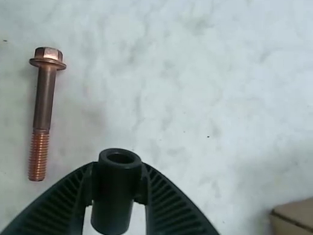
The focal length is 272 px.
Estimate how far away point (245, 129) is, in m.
0.161
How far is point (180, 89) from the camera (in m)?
0.161
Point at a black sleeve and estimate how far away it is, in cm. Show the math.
Location: (115, 190)
Opposite edges: (102, 233), (124, 149)
Span in the image = √((124 − 102)² + (233 − 149)²) = 87 px
Real span ≈ 4.0 cm
Distance from the camera = focal length × real span ÷ span in the image = 272 × 4.0 ÷ 87 = 12.5 cm
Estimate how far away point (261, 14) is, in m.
0.165
